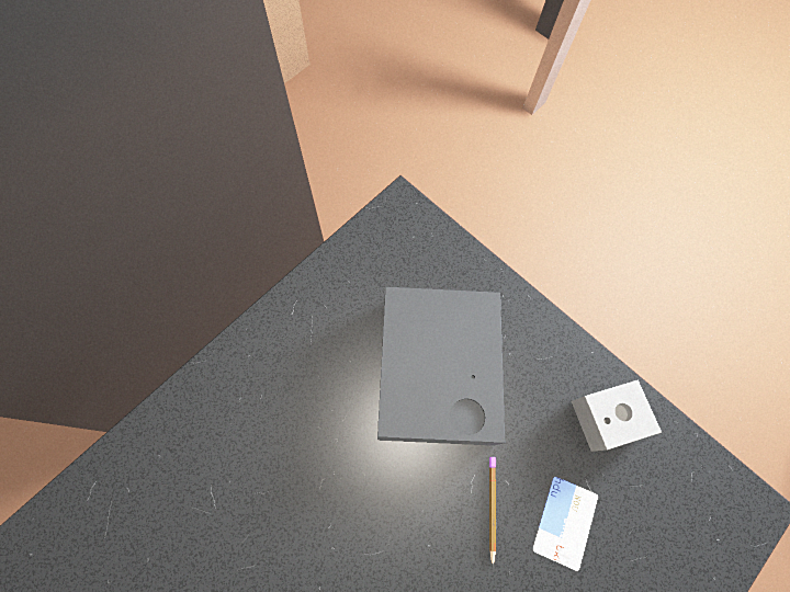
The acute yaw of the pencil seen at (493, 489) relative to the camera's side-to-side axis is 86°.
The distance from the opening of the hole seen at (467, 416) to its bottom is 0.5 centimetres.
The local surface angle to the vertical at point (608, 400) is 90°.
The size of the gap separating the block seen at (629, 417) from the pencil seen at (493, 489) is 11.5 centimetres.
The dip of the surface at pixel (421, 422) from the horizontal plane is 0°.
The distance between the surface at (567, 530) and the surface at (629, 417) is 14.8 centimetres.
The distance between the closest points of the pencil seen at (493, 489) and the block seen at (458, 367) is 1.3 centimetres.
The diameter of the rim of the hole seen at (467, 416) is 4.0 centimetres.
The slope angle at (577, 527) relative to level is 0°.
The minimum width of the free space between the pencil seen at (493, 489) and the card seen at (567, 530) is 4.3 centimetres.
